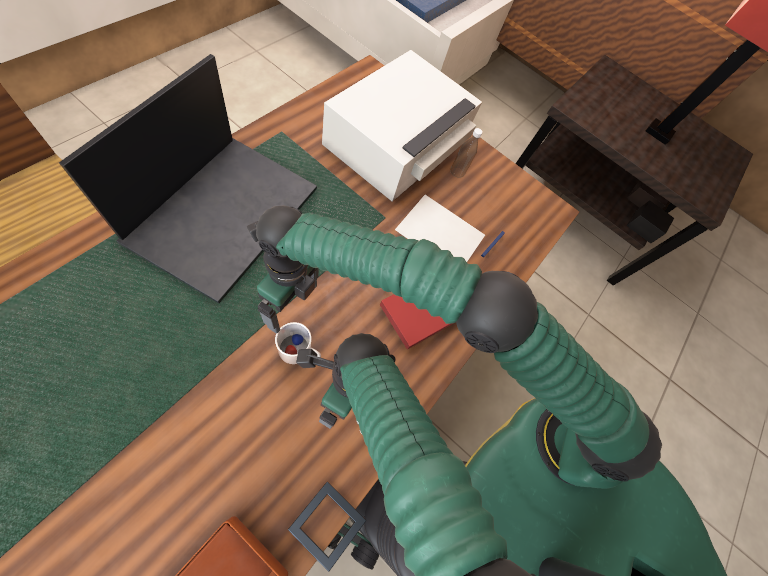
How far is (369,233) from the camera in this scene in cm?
46.6

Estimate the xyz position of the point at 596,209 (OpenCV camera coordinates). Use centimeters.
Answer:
(118.6, -43.8, 214.6)

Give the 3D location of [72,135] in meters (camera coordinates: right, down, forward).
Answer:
(-1.691, -0.828, 2.087)

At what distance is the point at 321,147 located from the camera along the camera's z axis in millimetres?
1389

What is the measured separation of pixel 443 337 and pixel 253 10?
113.73 inches

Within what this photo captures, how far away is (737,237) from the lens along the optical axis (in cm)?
275.1

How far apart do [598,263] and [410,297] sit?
2.369 meters

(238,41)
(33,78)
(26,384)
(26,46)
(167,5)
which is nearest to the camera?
(26,384)

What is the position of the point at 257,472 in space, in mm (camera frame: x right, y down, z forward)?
(-304, 444, 925)

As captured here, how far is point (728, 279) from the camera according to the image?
100.72 inches

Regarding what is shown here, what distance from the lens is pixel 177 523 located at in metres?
0.855

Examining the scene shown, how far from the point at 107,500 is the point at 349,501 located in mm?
536

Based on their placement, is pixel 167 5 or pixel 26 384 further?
pixel 167 5

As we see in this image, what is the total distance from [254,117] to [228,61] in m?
0.520

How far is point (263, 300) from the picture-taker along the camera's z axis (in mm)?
663

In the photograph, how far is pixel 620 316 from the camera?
2.265 metres

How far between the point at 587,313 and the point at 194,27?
3052 millimetres

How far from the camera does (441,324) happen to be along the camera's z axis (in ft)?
3.750

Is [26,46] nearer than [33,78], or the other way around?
[26,46]

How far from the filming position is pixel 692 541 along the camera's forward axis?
631mm

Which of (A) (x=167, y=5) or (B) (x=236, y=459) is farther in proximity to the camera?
(A) (x=167, y=5)

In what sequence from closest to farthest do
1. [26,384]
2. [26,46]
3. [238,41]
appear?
[26,384] < [26,46] < [238,41]

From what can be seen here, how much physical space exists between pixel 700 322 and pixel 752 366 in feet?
1.206
